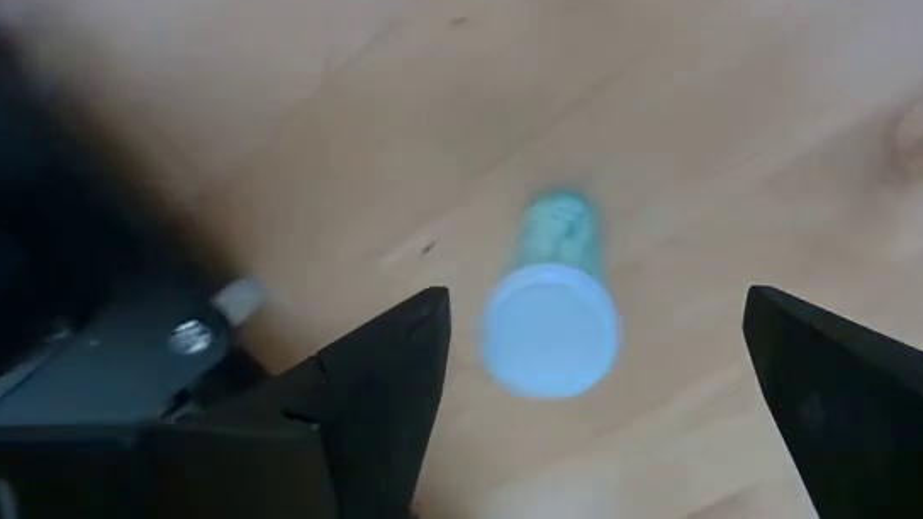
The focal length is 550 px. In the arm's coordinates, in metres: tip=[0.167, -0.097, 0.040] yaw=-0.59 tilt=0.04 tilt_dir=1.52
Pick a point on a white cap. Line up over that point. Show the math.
White cap: at (550, 343)
Going straight down, the gripper lands at: (593, 315)
Offset right in the picture ≈ -0.009 m
Offset up in the picture ≈ -0.003 m
Picture right, in the arm's axes = (cos(yaw), sin(yaw)) = (cos(-0.59), sin(-0.59)) = (0.831, -0.556)
Picture up, in the arm's axes = (-sin(yaw), cos(yaw)) = (0.556, 0.831)
Move = offset right × picture right + offset up × picture up = -0.009 × (0.831, -0.556) + (-0.003) × (0.556, 0.831) = (-0.009, 0.003) m
Goal = tip + move = (0.167, -0.097) + (-0.009, 0.003) = (0.158, -0.094) m
Distance to move = √((-0.009)² + 0.003²) = 0.009 m
Lined up before the move (within 0.02 m)? 0.009 < 0.02, so yes
